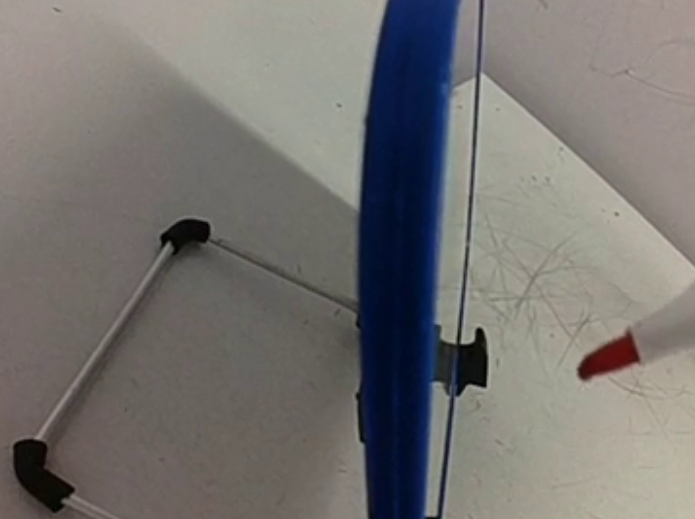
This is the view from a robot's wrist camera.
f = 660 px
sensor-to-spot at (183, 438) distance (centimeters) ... 24
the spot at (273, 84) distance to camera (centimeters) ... 46
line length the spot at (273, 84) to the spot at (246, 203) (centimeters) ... 14
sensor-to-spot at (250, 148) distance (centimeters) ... 39
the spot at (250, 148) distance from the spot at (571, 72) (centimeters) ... 48
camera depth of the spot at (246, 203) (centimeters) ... 36
